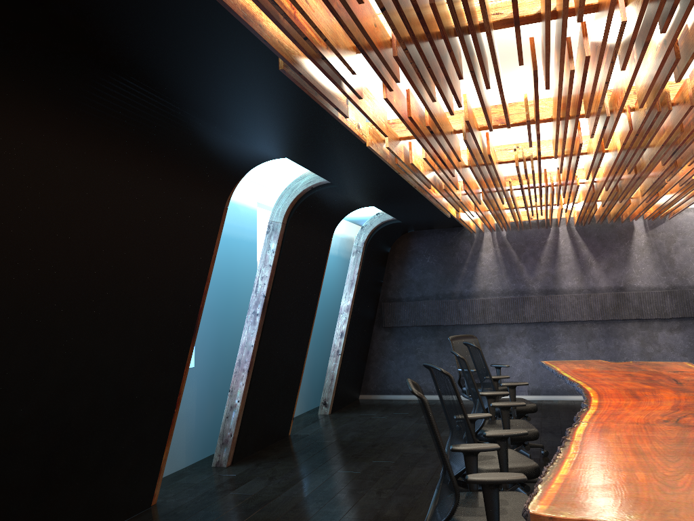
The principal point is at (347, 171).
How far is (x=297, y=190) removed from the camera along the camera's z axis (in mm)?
6946

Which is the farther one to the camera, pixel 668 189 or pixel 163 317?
pixel 668 189

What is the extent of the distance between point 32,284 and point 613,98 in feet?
13.6

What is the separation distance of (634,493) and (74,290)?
345 cm

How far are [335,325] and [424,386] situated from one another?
2079 millimetres

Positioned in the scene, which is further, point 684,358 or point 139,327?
point 684,358

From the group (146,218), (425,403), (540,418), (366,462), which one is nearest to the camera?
(425,403)

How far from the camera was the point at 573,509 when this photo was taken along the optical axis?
2.37m

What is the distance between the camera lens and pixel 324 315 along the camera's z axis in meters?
11.2

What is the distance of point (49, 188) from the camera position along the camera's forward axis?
12.1 ft

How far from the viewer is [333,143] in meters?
5.13

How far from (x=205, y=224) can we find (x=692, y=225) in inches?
333

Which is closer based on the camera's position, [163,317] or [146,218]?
[146,218]

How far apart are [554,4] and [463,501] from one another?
2721mm

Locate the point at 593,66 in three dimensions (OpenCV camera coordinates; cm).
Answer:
(146, -62, 352)

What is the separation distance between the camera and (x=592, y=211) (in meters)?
9.22

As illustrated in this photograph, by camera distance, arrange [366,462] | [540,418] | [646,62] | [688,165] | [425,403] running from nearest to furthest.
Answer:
[425,403], [646,62], [688,165], [366,462], [540,418]

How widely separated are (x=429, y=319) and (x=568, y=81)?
807cm

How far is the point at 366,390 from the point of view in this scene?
11116mm

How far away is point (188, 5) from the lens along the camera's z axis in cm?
280

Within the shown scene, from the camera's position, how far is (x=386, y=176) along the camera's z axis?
21.3 feet

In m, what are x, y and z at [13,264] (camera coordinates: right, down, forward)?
(-1.98, 0.55, 3.53)

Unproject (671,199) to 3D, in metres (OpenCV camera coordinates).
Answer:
(4.48, 0.39, 8.21)
